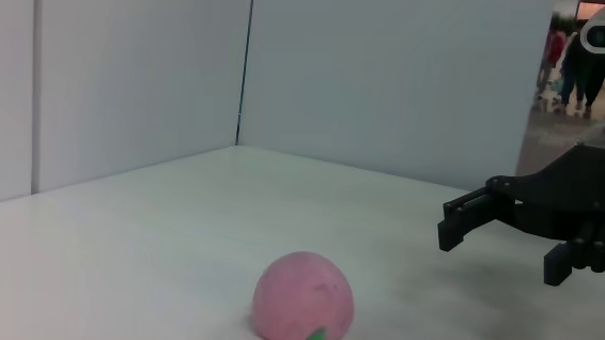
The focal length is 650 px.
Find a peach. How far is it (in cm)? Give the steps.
Location: (303, 299)
Edges: (252, 299), (353, 299)
Span in pixels = 353 - 252 = 101 px
Physical span ≈ 6.0 cm
Distance = focal length · physical span / span in pixels = 650 · 6.0 / 101 = 38.6 cm
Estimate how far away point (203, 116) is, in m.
0.833
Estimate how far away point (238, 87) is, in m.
0.895
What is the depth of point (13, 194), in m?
0.586
